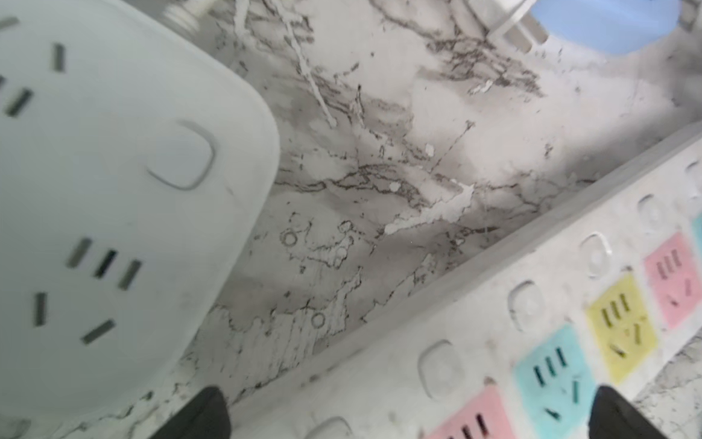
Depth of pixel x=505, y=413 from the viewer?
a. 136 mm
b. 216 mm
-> a
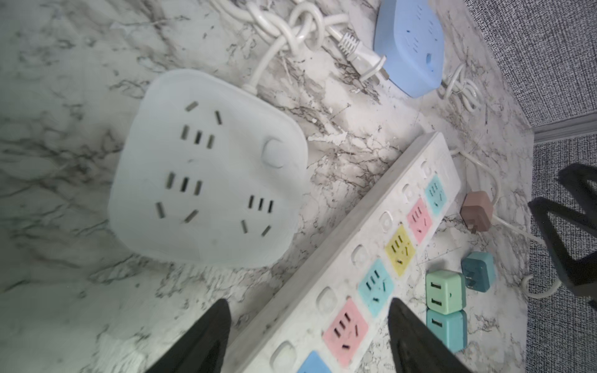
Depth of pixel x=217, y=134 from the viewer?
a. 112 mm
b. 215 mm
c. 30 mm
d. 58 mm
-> a
